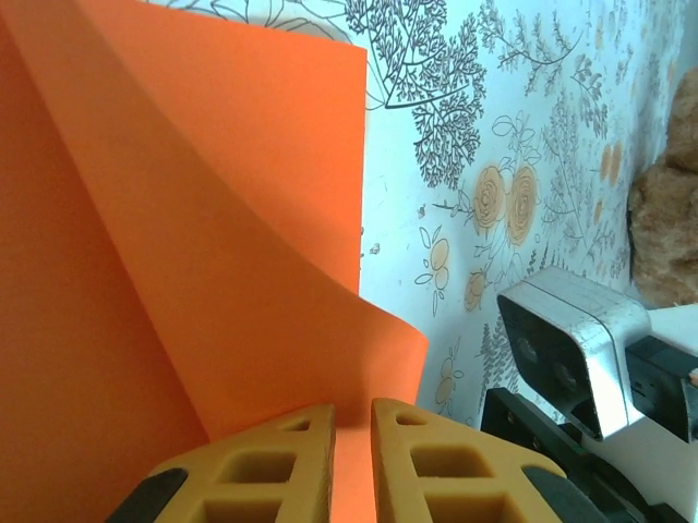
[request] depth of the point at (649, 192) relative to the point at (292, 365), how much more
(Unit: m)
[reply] by 0.335 m
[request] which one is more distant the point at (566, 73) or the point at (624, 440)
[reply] The point at (566, 73) is the more distant one.
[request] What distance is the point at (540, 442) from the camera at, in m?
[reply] 0.159 m.
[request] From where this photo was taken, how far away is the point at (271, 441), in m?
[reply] Estimated at 0.072 m.
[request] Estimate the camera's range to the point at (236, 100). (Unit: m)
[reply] That's 0.079 m.
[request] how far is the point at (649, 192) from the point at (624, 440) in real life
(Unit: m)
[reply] The distance is about 0.374 m.
